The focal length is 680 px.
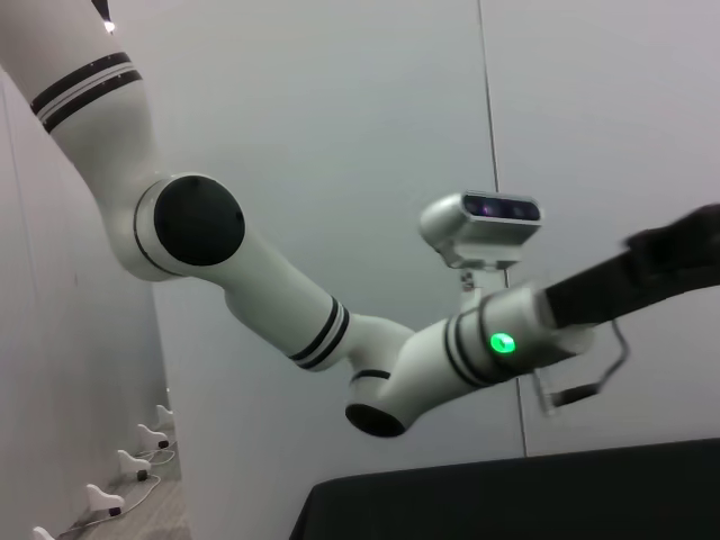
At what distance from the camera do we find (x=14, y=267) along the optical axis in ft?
6.741

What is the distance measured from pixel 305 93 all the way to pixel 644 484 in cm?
56.2

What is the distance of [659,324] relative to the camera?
0.775m

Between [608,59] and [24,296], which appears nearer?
[608,59]

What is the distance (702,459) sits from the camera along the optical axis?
0.719 meters

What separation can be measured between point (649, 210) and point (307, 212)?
39.1 centimetres

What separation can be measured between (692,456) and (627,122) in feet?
1.212

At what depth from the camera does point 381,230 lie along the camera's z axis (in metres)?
0.804

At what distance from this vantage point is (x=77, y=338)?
2.351 meters

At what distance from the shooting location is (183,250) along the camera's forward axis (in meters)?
0.429

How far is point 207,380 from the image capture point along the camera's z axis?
2.692 feet

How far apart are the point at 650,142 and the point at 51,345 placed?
1993 mm

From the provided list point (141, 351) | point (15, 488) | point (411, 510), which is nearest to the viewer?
point (411, 510)

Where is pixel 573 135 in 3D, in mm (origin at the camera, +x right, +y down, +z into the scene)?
(233, -155, 778)

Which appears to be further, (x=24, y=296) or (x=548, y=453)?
(x=24, y=296)

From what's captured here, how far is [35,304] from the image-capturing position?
2.141 meters

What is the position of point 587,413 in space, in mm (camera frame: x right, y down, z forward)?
(252, 162, 785)

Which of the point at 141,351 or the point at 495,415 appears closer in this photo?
the point at 495,415

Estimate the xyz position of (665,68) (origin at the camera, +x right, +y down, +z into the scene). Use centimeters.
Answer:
(33.1, -22.7, 76.5)

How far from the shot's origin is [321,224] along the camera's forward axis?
808 millimetres

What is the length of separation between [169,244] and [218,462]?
472mm

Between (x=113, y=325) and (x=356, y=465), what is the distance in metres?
2.030

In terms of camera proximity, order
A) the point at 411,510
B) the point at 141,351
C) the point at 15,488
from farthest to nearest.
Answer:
the point at 141,351 → the point at 15,488 → the point at 411,510
